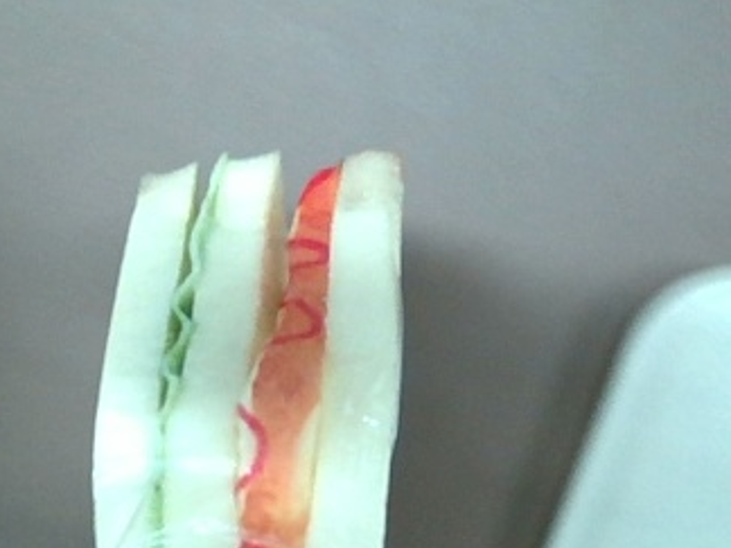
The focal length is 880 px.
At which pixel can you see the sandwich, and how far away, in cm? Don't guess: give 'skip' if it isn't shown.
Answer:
(x=258, y=452), 12.7 cm
